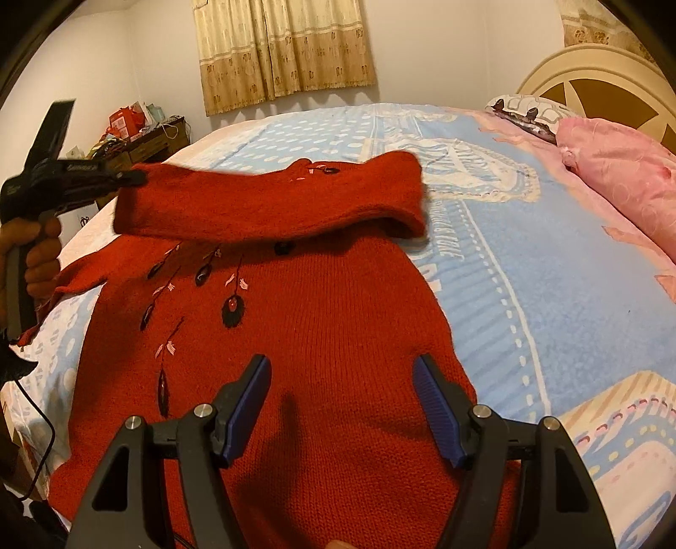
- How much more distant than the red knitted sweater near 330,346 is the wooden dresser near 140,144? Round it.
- 49in
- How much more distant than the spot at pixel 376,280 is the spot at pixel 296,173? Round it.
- 8in
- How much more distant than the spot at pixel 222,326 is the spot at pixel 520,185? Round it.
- 5in
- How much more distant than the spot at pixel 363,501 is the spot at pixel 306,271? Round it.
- 5in
